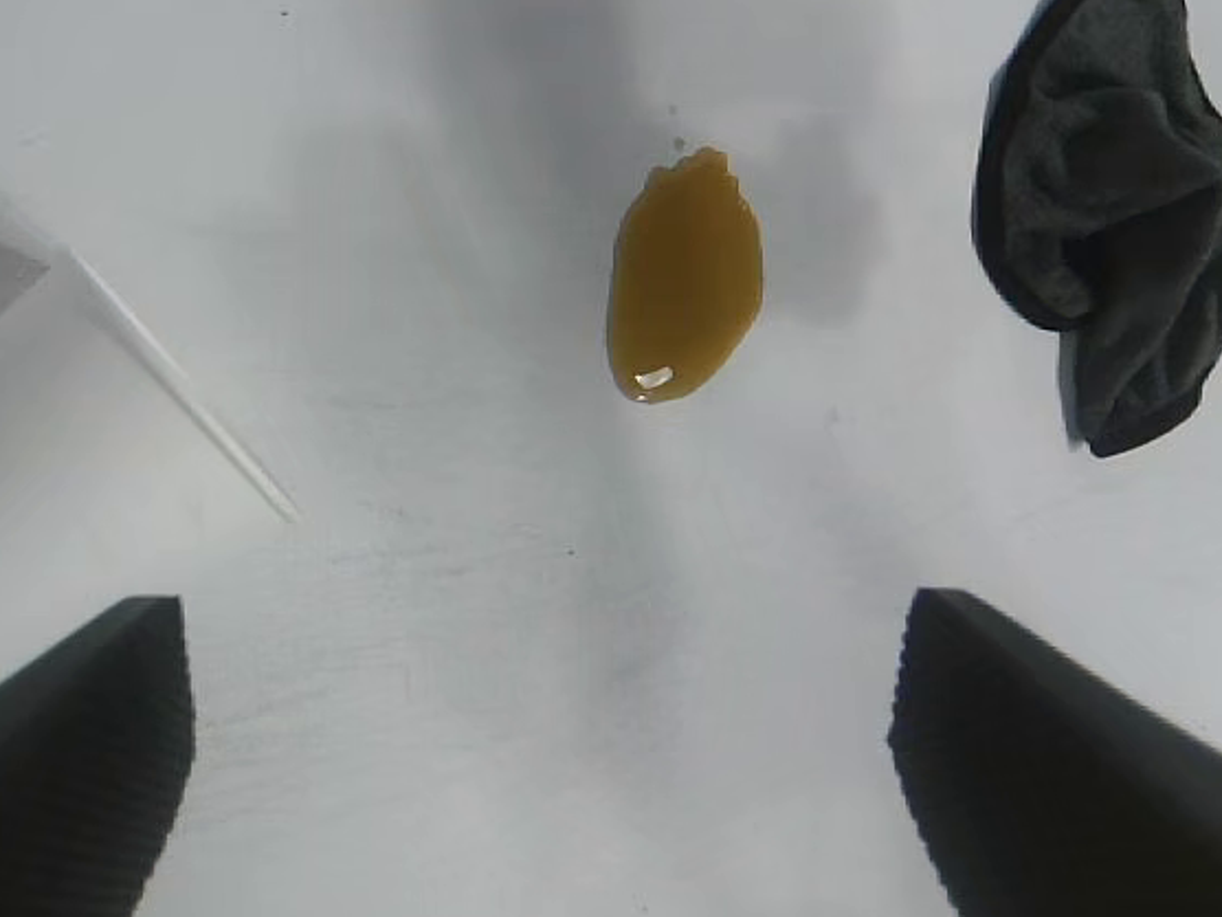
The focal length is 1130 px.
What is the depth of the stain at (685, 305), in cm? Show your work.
Actual span ≈ 6.8 cm
Edges: (685, 157), (685, 396)
Apparent span = 396 − 157 = 239 px
Depth = focal length × actual span / apparent span = 1130 × 6.8 / 239 = 32.2 cm
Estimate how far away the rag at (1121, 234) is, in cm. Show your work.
Actual span ≈ 14.9 cm
Edges: (1035, 12), (1191, 411)
Apparent span = √((1191 − 1035)² + (411 − 12)²) = 428 px
Depth = focal length × actual span / apparent span = 1130 × 14.9 / 428 = 39.3 cm
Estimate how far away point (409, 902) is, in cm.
30.4
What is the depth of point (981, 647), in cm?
10.4
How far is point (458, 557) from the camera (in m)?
0.300
